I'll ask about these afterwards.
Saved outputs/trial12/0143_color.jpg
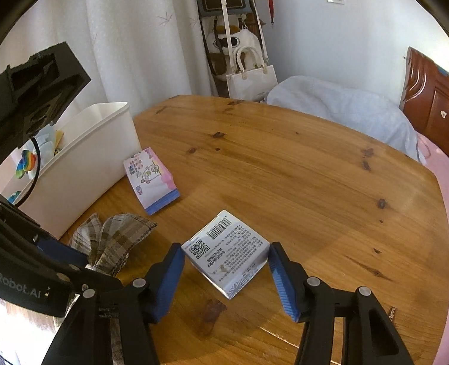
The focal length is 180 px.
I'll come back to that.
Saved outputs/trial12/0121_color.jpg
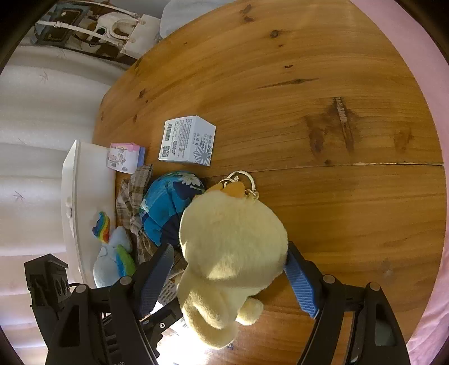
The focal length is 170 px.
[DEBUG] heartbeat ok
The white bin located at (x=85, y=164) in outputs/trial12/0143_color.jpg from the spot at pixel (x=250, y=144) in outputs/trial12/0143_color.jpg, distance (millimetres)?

About 215 millimetres.

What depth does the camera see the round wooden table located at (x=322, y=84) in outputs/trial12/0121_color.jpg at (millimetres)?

Estimated at 109 millimetres.

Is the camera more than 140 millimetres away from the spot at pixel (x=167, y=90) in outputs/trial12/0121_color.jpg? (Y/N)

Y.

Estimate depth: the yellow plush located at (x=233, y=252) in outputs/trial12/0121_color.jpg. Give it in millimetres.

Its depth is about 88 millimetres.

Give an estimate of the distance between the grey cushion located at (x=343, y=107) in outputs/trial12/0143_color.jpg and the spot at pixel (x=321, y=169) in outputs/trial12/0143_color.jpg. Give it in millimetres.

Approximately 399 millimetres.

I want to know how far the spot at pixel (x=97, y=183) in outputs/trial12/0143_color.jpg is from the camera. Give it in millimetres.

I'd estimate 193 millimetres.

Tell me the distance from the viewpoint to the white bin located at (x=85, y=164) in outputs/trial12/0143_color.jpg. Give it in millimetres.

170 millimetres from the camera.

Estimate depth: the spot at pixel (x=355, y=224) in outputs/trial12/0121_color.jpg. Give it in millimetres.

I'd estimate 99 millimetres.

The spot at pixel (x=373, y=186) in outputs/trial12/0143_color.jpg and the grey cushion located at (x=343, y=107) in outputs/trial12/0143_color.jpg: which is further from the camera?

The grey cushion located at (x=343, y=107) in outputs/trial12/0143_color.jpg, it's more distant.

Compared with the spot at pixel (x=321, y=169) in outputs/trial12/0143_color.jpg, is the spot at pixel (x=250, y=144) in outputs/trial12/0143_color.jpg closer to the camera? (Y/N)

N.

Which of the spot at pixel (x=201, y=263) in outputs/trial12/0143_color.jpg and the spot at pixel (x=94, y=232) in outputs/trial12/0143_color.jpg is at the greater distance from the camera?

The spot at pixel (x=94, y=232) in outputs/trial12/0143_color.jpg, I'd say.

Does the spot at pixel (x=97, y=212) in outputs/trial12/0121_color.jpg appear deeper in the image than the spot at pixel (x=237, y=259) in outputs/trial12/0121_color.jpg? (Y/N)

Y.

